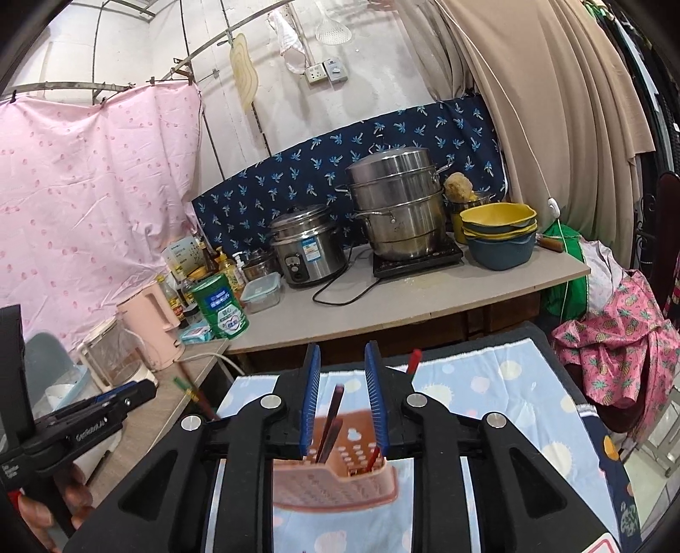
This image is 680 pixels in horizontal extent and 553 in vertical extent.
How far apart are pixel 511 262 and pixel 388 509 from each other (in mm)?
649

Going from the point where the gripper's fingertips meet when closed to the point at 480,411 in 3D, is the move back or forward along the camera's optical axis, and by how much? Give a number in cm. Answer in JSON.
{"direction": "forward", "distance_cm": 20.2}

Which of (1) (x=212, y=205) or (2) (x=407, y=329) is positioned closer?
(2) (x=407, y=329)

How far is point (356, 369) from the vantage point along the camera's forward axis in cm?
51.6

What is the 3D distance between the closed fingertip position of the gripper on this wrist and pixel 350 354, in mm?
616

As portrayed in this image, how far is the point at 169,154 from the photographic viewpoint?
92.2cm

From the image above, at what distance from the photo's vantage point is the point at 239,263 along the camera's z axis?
1.153m

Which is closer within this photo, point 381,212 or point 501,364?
point 501,364

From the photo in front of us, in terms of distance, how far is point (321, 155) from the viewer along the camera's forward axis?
3.248 ft

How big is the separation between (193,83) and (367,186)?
1155 millimetres

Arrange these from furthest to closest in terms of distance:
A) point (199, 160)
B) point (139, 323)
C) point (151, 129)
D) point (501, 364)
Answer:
1. point (199, 160)
2. point (151, 129)
3. point (139, 323)
4. point (501, 364)

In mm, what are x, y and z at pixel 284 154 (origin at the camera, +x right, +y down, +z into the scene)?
(-245, -560, 1005)

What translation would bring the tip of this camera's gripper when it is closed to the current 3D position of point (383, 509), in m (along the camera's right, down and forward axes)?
(0.052, 0.244, 0.110)

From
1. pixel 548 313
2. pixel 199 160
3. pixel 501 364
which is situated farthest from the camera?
pixel 199 160

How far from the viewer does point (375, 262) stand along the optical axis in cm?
84.2

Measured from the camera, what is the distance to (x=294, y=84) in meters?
0.953

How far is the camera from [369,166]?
680 millimetres

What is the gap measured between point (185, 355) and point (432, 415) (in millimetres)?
815

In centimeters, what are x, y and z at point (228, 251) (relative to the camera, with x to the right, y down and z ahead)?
(-57.8, -17.8, 125.3)

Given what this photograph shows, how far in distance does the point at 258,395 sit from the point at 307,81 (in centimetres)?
125.4

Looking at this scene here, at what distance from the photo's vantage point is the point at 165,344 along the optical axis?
2.130 feet

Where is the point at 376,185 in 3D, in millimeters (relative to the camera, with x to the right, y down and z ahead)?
(98, -279, 693)

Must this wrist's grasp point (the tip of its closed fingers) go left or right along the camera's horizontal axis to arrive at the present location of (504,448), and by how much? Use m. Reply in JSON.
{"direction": "right", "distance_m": 0.043}

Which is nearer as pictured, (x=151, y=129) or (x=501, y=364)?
(x=501, y=364)

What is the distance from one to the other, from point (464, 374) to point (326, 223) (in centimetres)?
68.0

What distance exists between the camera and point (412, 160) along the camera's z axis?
65.1 centimetres

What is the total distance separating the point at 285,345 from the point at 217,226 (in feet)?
2.790
